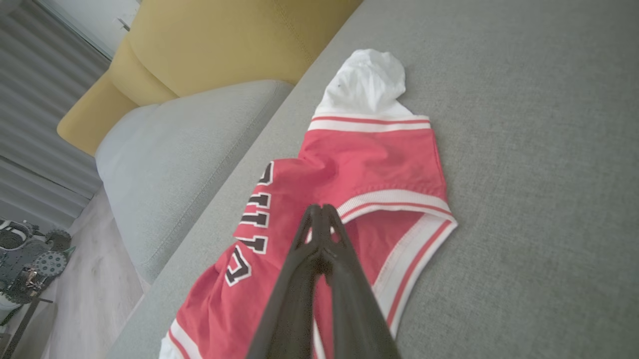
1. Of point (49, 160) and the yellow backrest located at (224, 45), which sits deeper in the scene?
Point (49, 160)
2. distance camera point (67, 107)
8.1ft
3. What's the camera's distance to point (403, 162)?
0.6ft
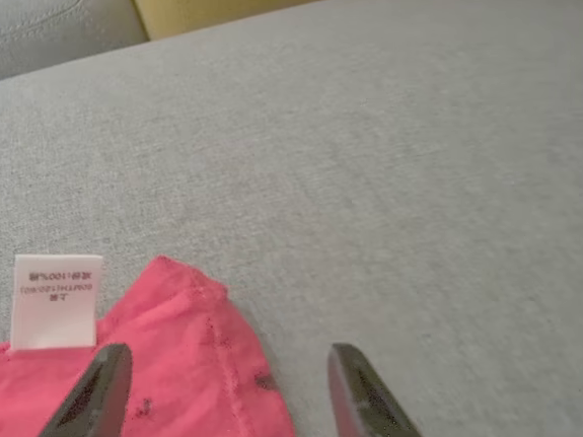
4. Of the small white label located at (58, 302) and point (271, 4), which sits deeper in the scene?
Point (271, 4)
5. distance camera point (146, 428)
0.4ft
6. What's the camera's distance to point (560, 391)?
0.5ft
